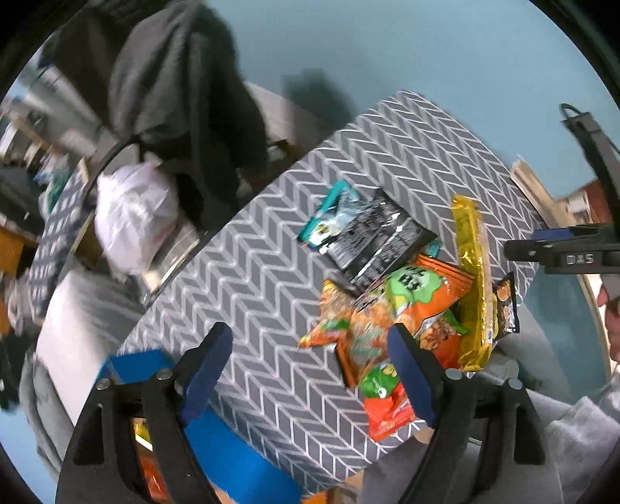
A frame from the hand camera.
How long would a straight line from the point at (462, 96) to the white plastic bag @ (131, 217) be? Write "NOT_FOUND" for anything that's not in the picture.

70.5 cm

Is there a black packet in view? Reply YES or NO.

YES

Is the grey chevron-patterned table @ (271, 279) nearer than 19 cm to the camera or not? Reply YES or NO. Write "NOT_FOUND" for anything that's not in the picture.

NO

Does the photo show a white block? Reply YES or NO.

NO

